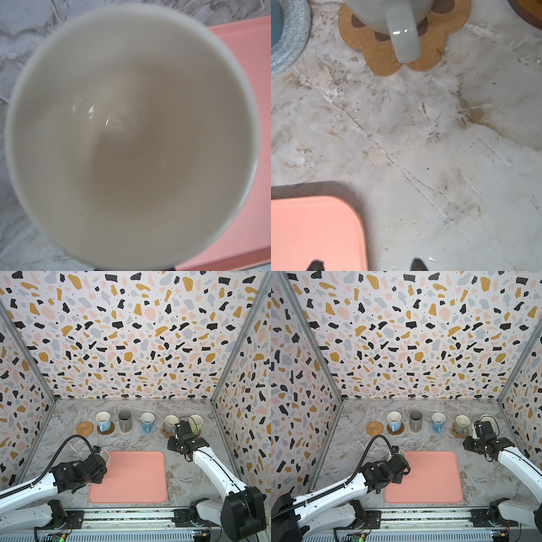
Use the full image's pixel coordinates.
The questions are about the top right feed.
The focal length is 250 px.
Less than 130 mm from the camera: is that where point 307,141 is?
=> No
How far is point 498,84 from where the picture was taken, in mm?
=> Depth: 216 mm.
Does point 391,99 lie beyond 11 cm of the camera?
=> Yes
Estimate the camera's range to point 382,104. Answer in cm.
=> Roughly 22.4 cm from the viewpoint.
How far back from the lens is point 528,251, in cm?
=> About 20.5 cm from the camera.
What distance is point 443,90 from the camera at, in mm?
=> 220 mm.
